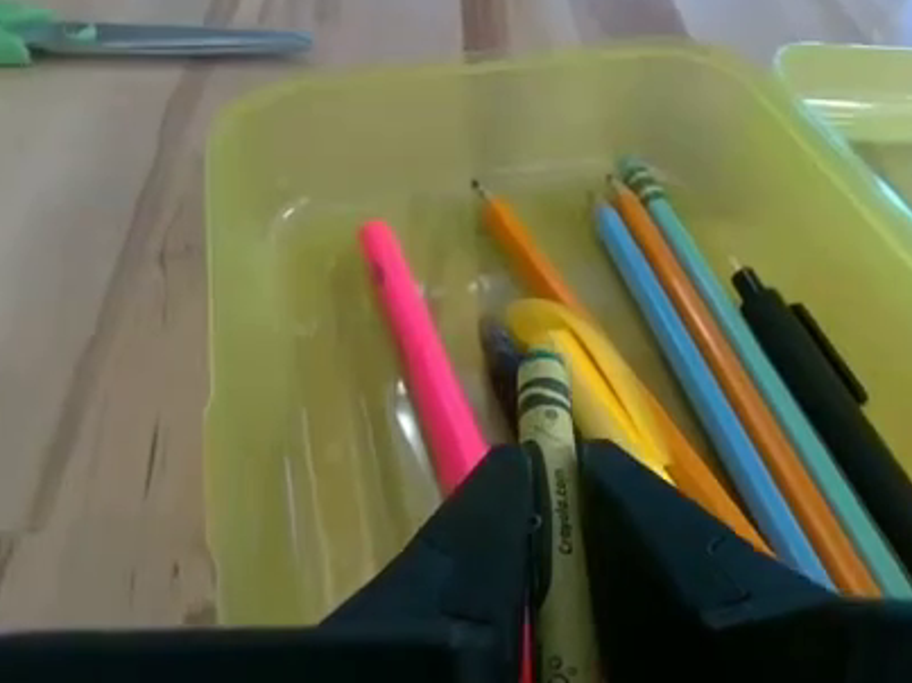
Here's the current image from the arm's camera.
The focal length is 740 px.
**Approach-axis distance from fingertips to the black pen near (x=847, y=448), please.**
3.8 cm

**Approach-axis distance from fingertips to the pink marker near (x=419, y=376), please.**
4.8 cm

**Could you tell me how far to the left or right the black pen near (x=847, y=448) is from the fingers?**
6.6 cm to the right

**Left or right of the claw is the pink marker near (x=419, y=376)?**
left

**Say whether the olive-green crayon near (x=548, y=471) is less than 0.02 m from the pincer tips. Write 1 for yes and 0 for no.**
1

